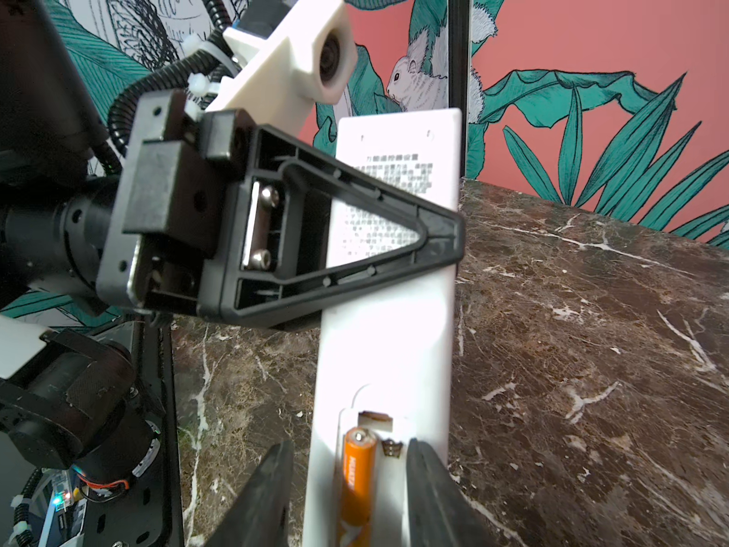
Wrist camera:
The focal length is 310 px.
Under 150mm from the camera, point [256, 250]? Yes
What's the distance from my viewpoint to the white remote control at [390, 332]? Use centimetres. 10.9cm from the camera.
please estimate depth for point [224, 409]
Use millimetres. About 354mm from the camera.
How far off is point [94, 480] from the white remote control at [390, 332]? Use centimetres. ~35.5cm
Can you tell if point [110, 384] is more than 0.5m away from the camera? No
